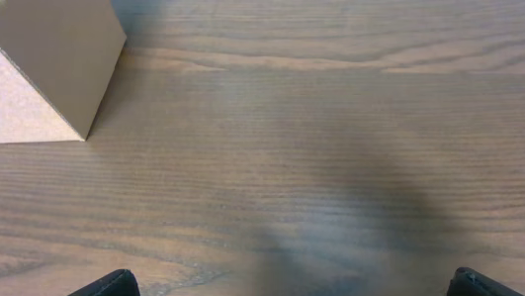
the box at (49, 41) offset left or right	6 in to the left.
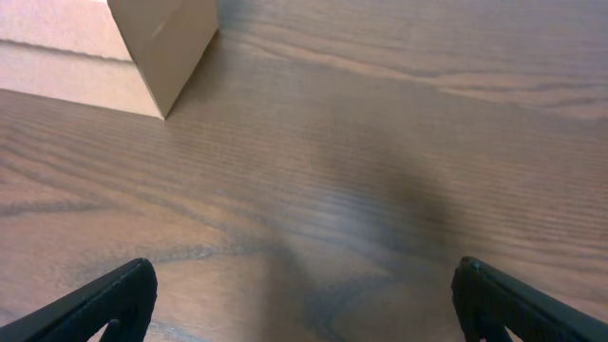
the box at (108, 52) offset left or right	5 in to the left.
